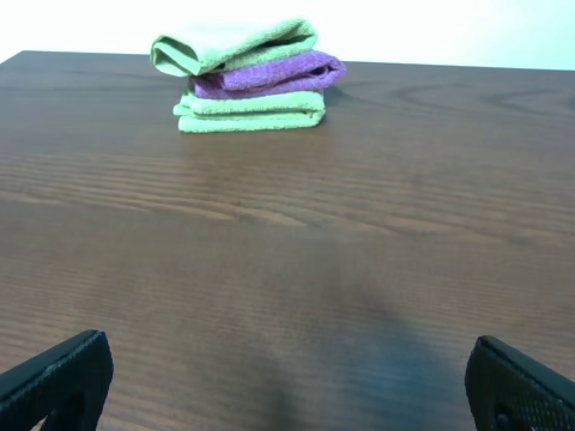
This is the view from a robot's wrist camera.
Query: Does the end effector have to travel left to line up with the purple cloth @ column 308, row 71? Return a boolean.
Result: False
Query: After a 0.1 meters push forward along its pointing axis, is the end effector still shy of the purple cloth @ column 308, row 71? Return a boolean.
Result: True
